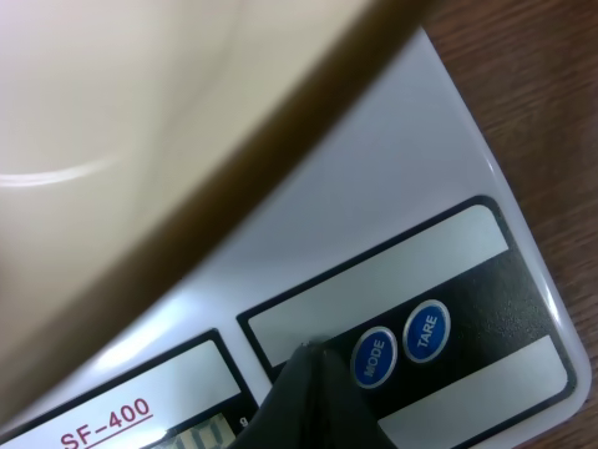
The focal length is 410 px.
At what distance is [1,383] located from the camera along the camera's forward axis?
0.313ft

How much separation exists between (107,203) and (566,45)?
0.137 m

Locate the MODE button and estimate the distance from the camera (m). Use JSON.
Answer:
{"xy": [373, 357], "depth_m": 0.097}

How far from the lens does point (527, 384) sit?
96 mm

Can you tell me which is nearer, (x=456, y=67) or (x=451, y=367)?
(x=451, y=367)

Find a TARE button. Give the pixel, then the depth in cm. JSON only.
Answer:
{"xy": [426, 331], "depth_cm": 9.6}

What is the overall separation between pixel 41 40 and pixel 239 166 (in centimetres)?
5.5

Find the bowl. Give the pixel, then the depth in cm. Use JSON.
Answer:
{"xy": [47, 112], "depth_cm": 9.8}

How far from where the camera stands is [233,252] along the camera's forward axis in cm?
9.7

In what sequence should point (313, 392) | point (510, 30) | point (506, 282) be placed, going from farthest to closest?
point (510, 30) → point (506, 282) → point (313, 392)

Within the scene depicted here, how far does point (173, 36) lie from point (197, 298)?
6.2 centimetres

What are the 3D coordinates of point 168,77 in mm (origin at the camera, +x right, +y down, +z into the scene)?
(-31, -35, 97)

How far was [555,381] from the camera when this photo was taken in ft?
0.314

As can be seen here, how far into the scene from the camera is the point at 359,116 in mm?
96

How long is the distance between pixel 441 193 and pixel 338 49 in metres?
0.044

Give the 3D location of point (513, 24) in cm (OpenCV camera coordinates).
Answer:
(6.6, -6.1, 11.9)

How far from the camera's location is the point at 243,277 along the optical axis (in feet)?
0.317

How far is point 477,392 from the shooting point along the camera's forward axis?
9.6 centimetres

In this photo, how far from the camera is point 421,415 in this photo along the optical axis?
3.82 inches

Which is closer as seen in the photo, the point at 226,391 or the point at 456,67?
the point at 226,391
